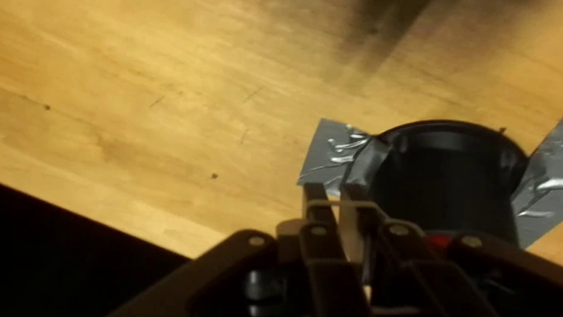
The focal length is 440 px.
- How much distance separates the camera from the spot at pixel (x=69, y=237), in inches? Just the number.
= 24.4
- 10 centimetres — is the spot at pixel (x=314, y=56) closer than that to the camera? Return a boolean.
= false
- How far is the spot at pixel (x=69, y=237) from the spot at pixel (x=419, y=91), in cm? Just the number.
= 55.8
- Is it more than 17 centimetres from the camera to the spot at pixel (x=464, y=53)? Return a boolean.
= true
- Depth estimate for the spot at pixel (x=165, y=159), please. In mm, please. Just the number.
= 335
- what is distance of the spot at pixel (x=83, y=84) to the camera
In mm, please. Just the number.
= 291
